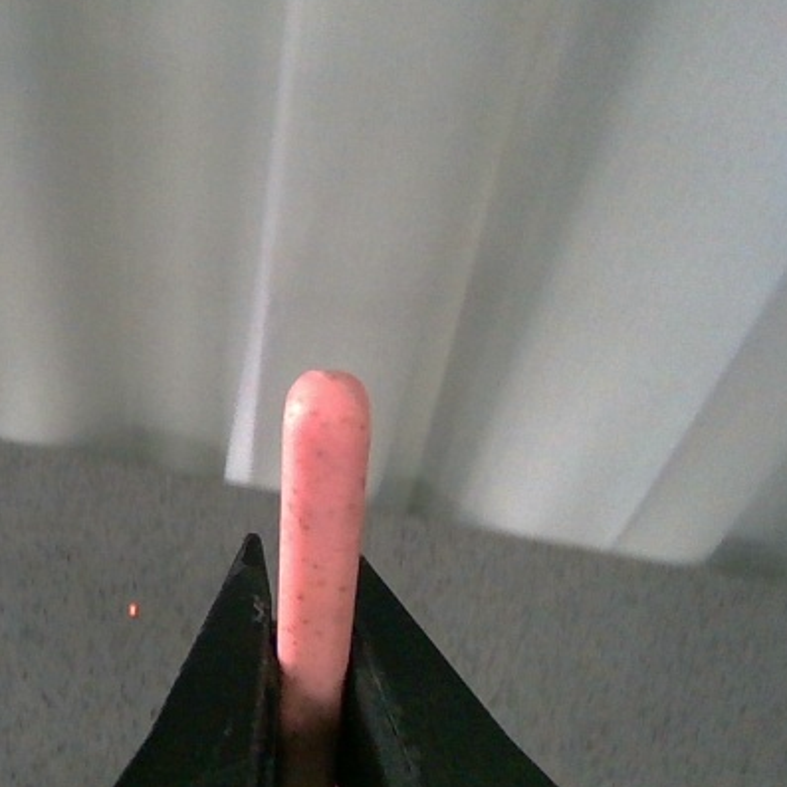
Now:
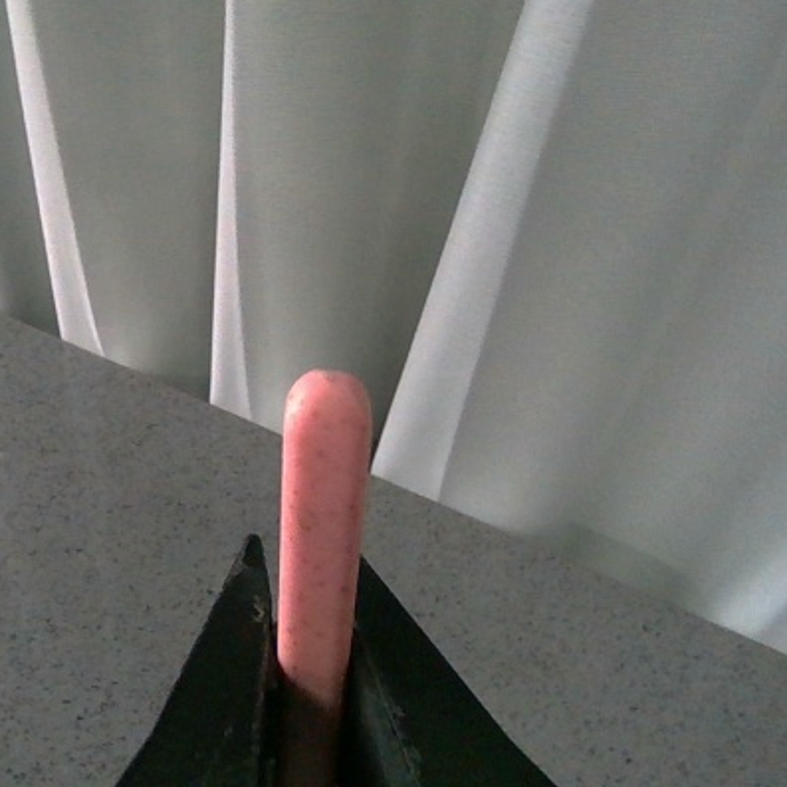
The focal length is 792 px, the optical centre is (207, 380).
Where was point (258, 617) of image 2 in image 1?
on the gripper
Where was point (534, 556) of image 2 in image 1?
[67, 460]
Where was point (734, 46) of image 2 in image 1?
out of view
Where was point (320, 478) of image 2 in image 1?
moved
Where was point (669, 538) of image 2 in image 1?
[181, 415]
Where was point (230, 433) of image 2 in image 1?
out of view
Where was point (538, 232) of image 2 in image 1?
out of view
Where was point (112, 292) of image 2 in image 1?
out of view
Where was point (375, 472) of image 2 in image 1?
out of view
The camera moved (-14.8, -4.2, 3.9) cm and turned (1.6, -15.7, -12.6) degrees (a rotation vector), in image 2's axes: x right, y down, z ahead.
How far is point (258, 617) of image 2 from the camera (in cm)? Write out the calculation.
In image 1: it moves with the camera, so can't triangulate
Depth ≈ 8.1 cm
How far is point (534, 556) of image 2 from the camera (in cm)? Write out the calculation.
In image 1: (67, 460)
Lens distortion: small
With the camera's turn undone = (67, 460) rotated by (-1.6, 15.7, 12.6) degrees = (268, 473)
Disparity in x = 268 - 534 = -266 px
Pixels from centre = 268 - 207 = 61 px
Depth = (focal length × move right - pixels from centre × move ahead) / disparity = (792 × (-14.8) - 61 × 3.9) / (-266) = (-11721.6 - 237.9) / (-266) = -11959.5 / (-266) = 45.0 cm
